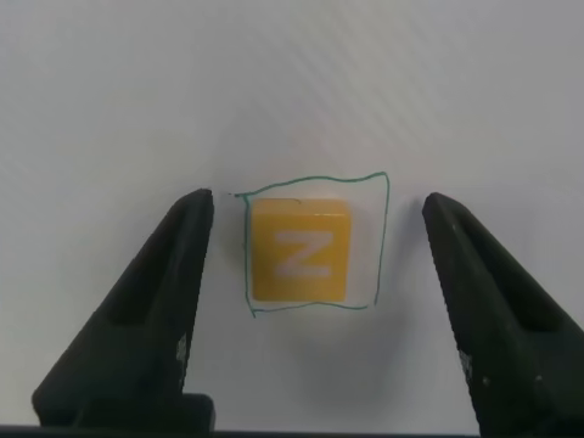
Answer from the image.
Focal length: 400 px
The real-world width of the block is close to three centimetres.
